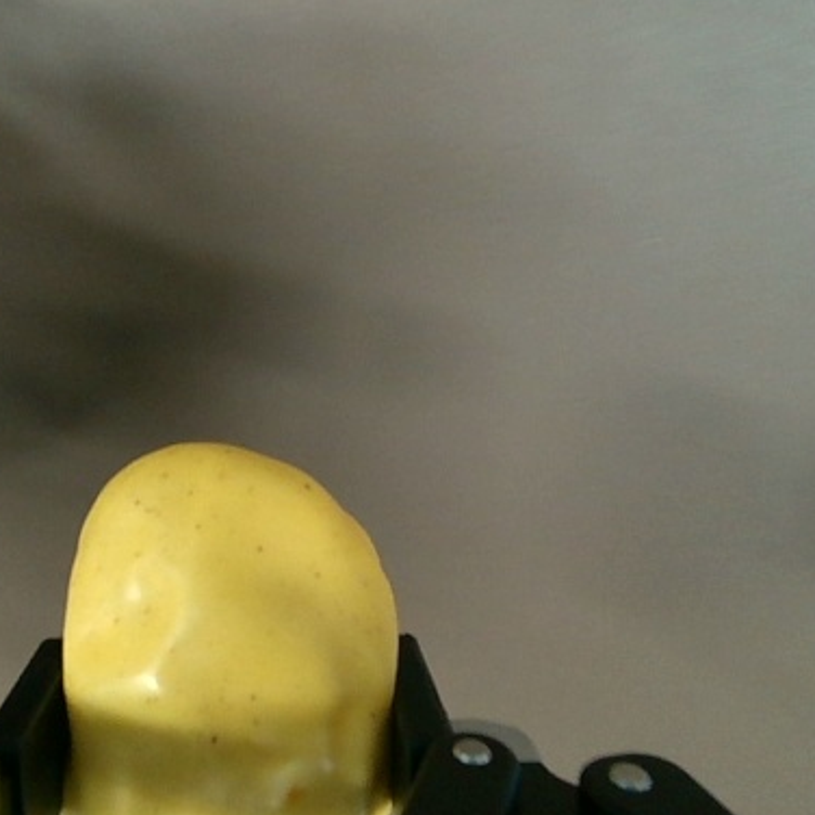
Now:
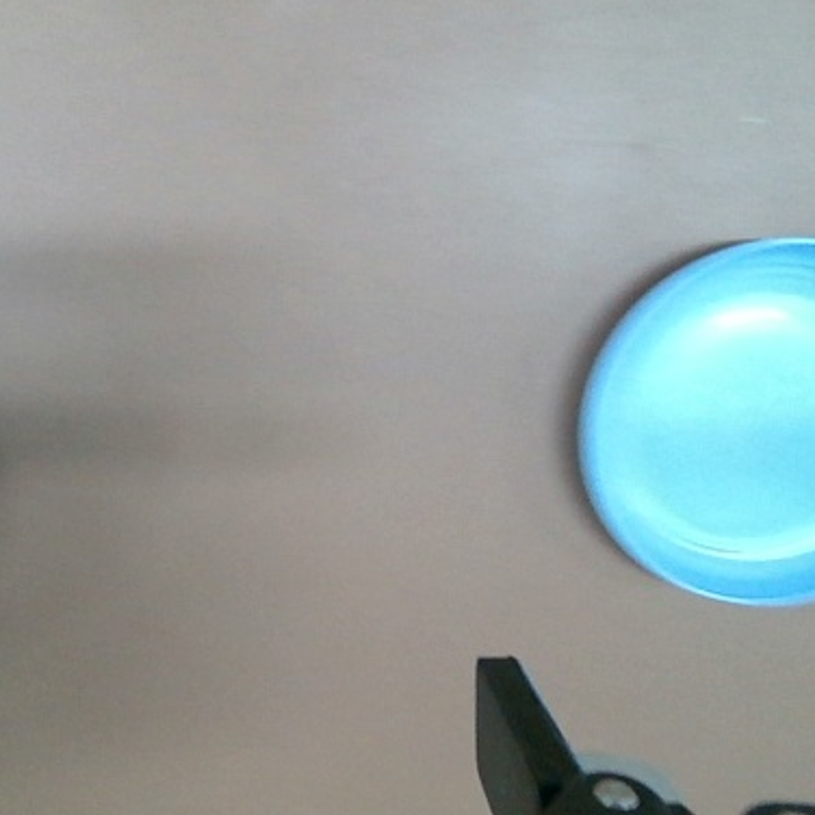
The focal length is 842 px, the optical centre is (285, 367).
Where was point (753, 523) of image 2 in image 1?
out of view
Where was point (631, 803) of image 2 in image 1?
on the gripper
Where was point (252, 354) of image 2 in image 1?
[472, 194]
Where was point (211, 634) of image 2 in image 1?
hidden
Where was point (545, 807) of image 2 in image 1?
on the gripper
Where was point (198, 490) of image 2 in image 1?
[338, 370]
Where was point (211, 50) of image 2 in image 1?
out of view
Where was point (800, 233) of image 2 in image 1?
out of view
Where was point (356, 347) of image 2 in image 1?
[638, 222]
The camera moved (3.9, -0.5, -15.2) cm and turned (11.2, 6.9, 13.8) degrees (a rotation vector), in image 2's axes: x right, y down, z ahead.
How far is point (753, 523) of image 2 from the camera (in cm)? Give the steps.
Match in image 1: out of view, so can't triangulate
Depth ≈ 45.3 cm
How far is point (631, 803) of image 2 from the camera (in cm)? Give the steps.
Match in image 1: it moves with the camera, so can't triangulate
Depth ≈ 10.1 cm
